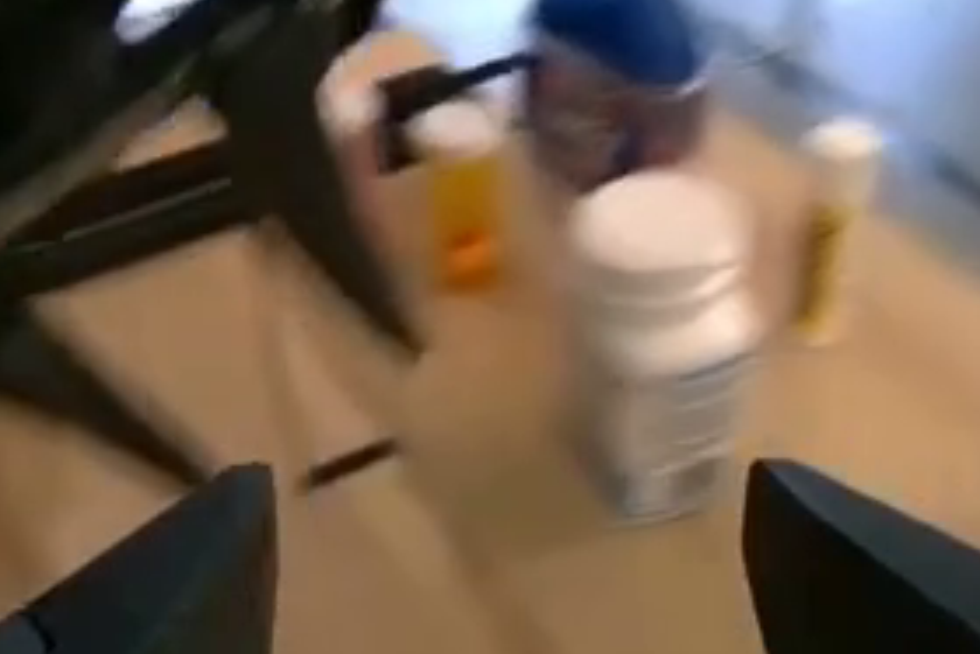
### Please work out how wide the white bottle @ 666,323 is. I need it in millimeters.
About 44 millimeters, judging by the image.

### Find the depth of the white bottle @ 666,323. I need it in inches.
It's about 10.5 inches away.

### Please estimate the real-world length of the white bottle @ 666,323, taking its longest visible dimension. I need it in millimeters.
94 millimeters.

